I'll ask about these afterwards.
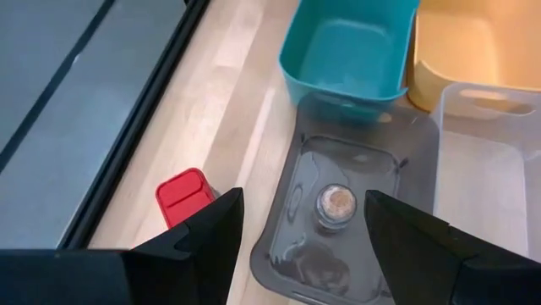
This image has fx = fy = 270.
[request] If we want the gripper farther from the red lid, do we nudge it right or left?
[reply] right
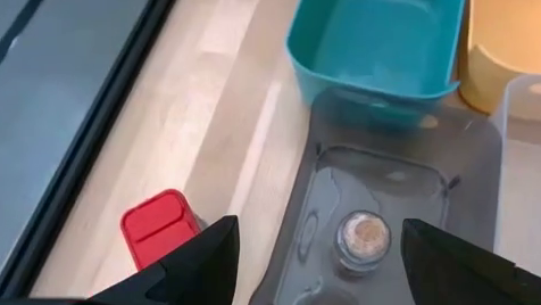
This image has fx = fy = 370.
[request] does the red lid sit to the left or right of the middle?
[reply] left
